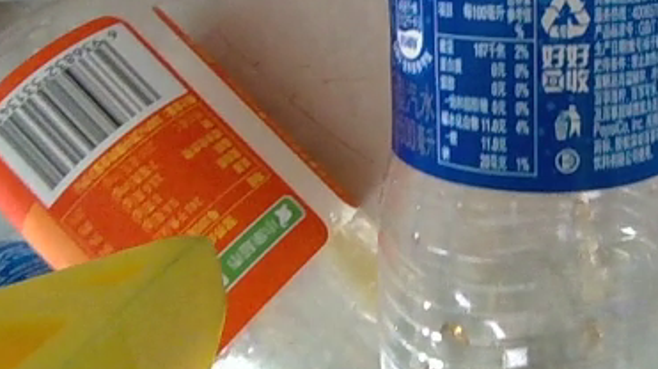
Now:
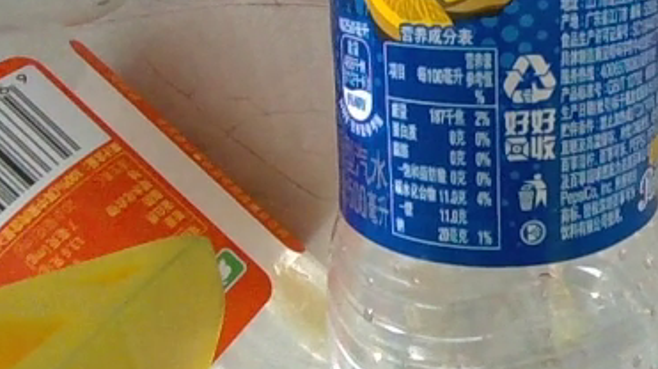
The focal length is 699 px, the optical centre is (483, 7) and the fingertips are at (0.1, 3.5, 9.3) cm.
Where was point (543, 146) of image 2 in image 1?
[577, 79]
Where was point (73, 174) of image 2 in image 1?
[154, 120]
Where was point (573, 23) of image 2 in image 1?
out of view
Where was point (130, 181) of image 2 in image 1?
[203, 130]
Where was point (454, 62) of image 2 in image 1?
[497, 0]
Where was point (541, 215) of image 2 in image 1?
[575, 145]
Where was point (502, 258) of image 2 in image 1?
[538, 184]
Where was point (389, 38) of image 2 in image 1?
out of view
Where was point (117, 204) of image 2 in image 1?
[192, 149]
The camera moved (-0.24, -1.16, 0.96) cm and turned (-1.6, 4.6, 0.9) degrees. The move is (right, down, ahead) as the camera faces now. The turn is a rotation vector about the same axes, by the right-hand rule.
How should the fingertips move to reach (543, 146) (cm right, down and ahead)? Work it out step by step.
Match in image 1: (577, 79)
Lens distortion: small
Without the rotation = (577, 79) rotated by (1.6, -4.6, -0.9) degrees = (521, 58)
Disparity in y = 58 − 146 = -88 px
Pixels from centre = 58 − 7 = 51 px
Depth = (focal length × move down − pixels from centre × move ahead) ÷ disparity = (699 × (-1.16) − 51 × 0.96) ÷ (-88) = (-810.84 − 48.96) ÷ (-88) = -859.8 ÷ (-88) = 9.8 cm
Right of the camera = (x − centre x) × depth ÷ focal length = (543 − 483) × 9.8 ÷ 699 = 0.8 cm
Down from the camera = (y − centre y) × depth ÷ focal length = (146 − 7) × 9.8 ÷ 699 = 1.9 cm
Offset = (right, down, depth) − fingertips = (0.8, 1.9, 9.8) − (0.1, 3.5, 9.3) = (0.7, -1.6, 0.5) cm
Between the fingers? maybe
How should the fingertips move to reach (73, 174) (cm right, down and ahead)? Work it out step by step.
Match in image 1: (154, 120)
Lens distortion: small
Without the rotation = (154, 120) rotated by (1.6, -4.6, -0.9) degrees = (86, 110)
Disparity in y = 110 − 174 = -64 px
Pixels from centre = 110 − 7 = 103 px
Depth = (focal length × move down − pixels from centre × move ahead) ÷ disparity = (699 × (-1.16) − 103 × 0.96) ÷ (-64) = (-810.84 − 98.88) ÷ (-64) = -909.72 ÷ (-64) = 14.2 cm
Right of the camera = (x − centre x) × depth ÷ focal length = (73 − 483) × 14.2 ÷ 699 = -8.3 cm
Down from the camera = (y − centre y) × depth ÷ focal length = (174 − 7) × 14.2 ÷ 699 = 3.4 cm
Offset = (right, down, depth) − fingertips = (-8.3, 3.4, 14.2) − (0.1, 3.5, 9.3) = (-8.4, -0.1, 4.9) cm
Between the fingers? no
